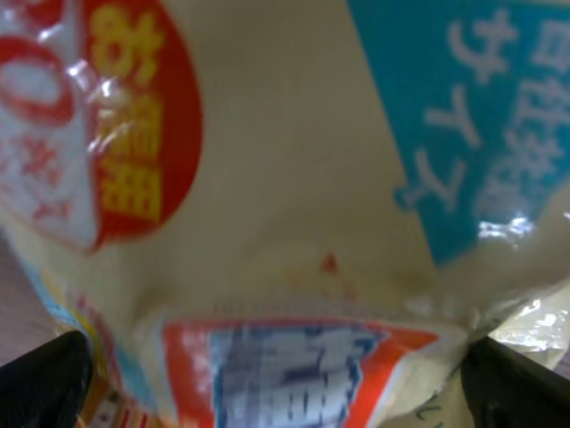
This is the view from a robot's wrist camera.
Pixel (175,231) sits 9.2 cm from the camera.
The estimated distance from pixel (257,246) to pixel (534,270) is 6.9 cm.
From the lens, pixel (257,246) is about 9.3 cm away.
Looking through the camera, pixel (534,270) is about 9.6 cm away.
